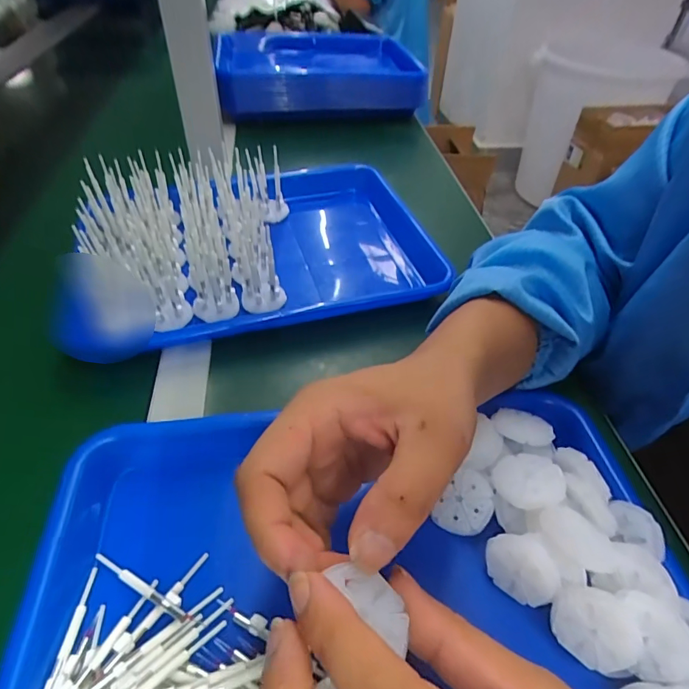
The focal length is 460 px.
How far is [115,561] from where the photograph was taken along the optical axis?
0.829 feet

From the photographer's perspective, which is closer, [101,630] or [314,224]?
[101,630]

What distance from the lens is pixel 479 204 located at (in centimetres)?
133.3

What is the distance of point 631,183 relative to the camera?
31.0 centimetres

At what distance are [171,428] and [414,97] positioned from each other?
64.7cm

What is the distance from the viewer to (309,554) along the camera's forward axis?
0.552 feet

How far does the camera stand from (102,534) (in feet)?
0.860

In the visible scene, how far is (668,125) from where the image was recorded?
0.293m

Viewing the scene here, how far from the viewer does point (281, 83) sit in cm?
65.7

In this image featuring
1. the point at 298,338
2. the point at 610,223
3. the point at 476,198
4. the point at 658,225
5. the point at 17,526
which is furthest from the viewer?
the point at 476,198

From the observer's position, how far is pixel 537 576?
231 mm

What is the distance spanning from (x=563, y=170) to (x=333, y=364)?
5.458 ft

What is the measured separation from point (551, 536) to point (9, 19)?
232.7 centimetres

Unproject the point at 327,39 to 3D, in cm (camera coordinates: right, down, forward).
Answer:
(-3.1, -56.8, 85.0)

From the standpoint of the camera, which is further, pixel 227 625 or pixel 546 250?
pixel 546 250

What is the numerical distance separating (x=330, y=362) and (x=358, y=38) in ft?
2.391

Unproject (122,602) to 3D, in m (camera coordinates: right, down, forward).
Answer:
(-0.116, 0.135, 0.238)

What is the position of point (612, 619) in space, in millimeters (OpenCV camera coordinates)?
(125, 129, 215)

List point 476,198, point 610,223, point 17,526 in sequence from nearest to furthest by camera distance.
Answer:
point 610,223 < point 17,526 < point 476,198

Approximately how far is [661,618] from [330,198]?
0.486m

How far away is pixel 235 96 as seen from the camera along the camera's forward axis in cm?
66.1

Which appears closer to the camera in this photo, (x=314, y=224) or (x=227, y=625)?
(x=227, y=625)

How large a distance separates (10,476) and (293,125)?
68.5cm
